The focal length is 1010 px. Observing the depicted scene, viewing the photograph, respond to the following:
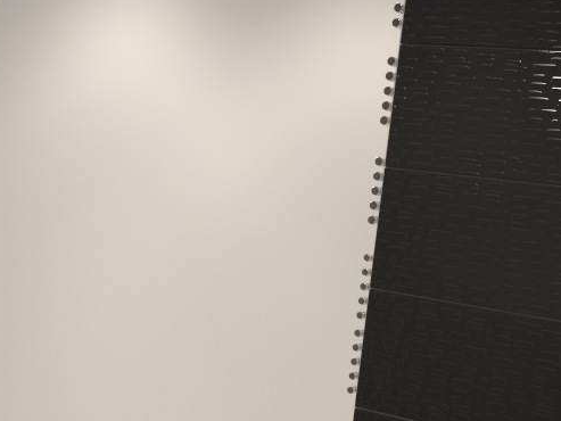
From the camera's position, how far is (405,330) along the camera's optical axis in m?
2.27

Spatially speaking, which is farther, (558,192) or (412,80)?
(412,80)

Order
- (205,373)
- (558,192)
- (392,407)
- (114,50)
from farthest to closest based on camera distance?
1. (114,50)
2. (205,373)
3. (392,407)
4. (558,192)

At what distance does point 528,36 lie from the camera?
2.15 meters

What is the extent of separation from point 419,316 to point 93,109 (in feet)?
7.91

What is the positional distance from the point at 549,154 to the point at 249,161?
6.25ft

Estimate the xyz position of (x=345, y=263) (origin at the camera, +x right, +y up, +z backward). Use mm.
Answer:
(237, -194, -3675)

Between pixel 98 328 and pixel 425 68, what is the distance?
7.89 ft

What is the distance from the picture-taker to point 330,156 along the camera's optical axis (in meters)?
3.72

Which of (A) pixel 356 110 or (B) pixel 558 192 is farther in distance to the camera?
(A) pixel 356 110

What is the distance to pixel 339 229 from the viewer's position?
369 centimetres

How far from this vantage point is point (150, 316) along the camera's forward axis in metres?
4.11

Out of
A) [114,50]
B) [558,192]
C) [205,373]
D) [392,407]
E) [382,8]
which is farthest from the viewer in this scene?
[114,50]

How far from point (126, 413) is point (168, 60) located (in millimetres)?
1457

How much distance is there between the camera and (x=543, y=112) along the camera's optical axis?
213cm

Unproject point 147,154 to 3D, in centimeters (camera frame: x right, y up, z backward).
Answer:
(-54, 23, -414)

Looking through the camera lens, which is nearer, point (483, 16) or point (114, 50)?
point (483, 16)

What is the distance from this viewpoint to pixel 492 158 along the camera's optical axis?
7.15 ft

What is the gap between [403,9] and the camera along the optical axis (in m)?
2.37

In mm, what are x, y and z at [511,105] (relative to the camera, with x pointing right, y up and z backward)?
(494, 225, -2162)

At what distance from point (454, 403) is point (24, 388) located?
8.97ft

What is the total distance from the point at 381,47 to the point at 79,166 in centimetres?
146

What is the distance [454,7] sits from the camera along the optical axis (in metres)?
2.23
